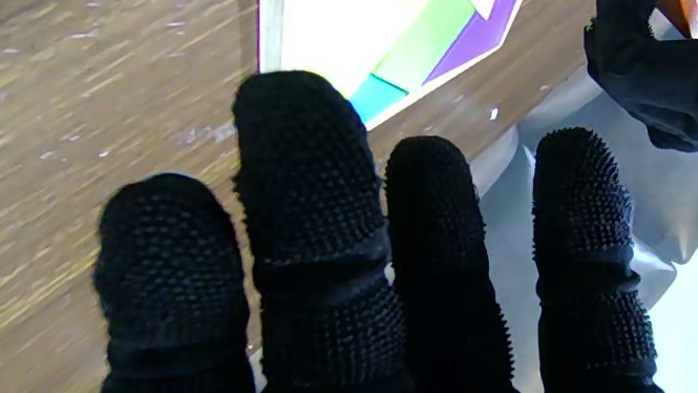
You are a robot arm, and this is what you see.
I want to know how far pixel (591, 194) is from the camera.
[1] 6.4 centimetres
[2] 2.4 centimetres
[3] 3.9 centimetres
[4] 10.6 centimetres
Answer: [4] 10.6 centimetres
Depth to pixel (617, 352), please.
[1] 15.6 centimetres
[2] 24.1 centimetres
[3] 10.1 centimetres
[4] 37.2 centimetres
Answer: [3] 10.1 centimetres
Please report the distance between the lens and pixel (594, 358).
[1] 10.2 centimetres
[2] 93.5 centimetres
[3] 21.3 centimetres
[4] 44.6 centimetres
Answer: [1] 10.2 centimetres
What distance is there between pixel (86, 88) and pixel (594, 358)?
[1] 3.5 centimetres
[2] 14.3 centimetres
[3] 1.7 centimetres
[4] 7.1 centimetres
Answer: [2] 14.3 centimetres
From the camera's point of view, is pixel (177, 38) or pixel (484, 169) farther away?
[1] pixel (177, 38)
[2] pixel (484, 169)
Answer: [2] pixel (484, 169)
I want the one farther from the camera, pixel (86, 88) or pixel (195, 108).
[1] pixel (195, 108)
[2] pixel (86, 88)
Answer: [1] pixel (195, 108)
